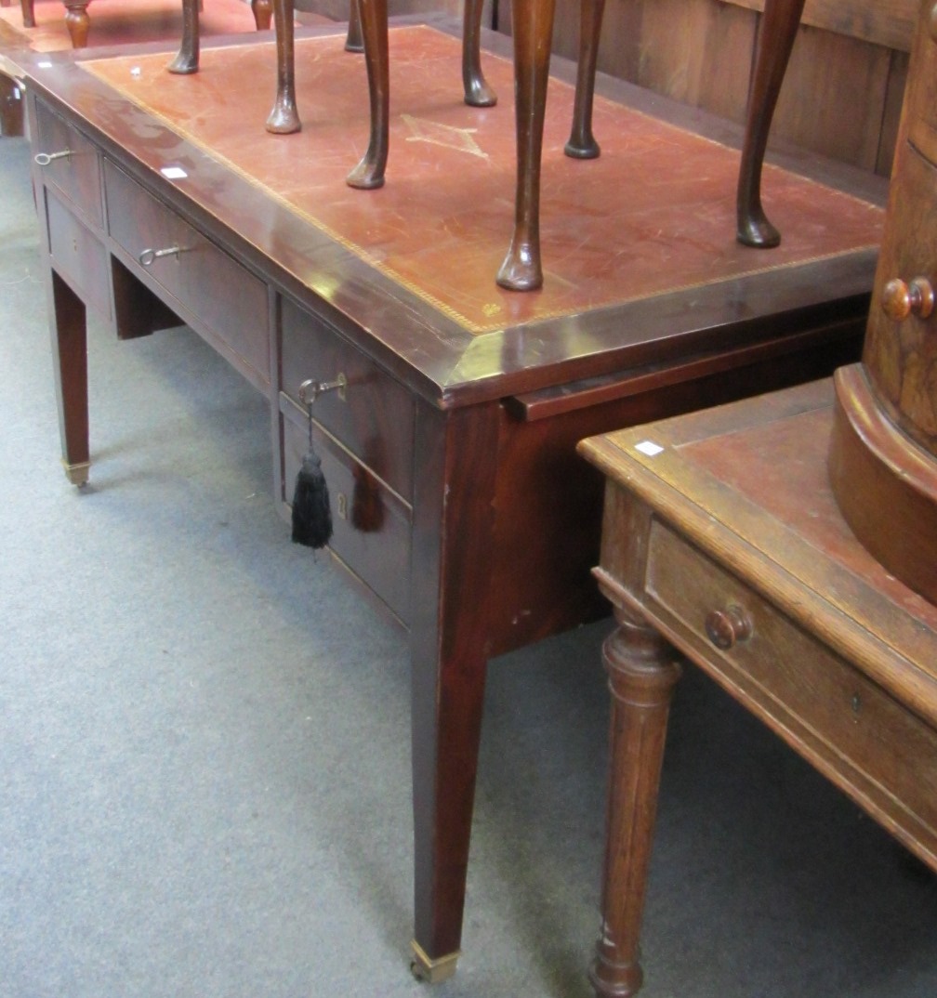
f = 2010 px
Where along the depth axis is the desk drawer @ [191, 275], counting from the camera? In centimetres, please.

Approximately 276cm.

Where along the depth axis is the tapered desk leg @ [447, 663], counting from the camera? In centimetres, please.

Approximately 234cm.

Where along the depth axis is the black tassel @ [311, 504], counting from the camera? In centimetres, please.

Approximately 247cm.

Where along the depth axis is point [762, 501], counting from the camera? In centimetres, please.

Approximately 206cm.

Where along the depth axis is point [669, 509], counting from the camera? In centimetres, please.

Approximately 207cm.

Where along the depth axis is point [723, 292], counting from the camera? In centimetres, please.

Approximately 237cm.

